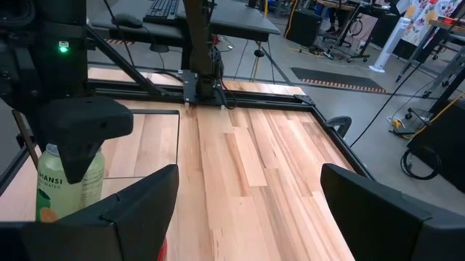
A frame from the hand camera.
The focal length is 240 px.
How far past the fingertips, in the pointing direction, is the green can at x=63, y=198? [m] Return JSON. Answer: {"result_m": 0.113}
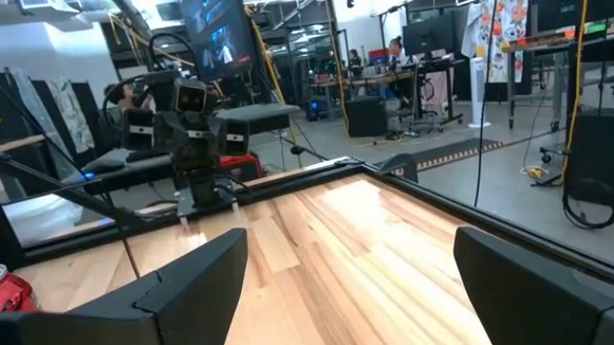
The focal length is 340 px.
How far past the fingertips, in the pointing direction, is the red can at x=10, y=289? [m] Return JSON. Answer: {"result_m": 0.069}
